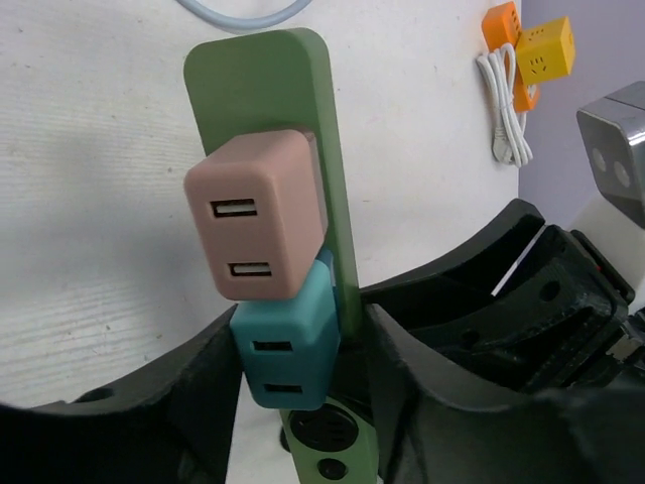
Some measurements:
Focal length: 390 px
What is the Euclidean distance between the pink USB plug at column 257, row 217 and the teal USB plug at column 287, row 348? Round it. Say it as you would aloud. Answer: five centimetres
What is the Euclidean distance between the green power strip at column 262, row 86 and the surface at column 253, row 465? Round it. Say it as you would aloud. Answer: thirty-one centimetres
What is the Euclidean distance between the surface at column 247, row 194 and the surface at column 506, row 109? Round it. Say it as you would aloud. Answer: fifty-six centimetres
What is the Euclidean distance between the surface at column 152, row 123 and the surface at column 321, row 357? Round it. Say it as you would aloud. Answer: twenty centimetres
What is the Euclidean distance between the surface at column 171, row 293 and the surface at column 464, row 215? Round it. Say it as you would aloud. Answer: forty-one centimetres
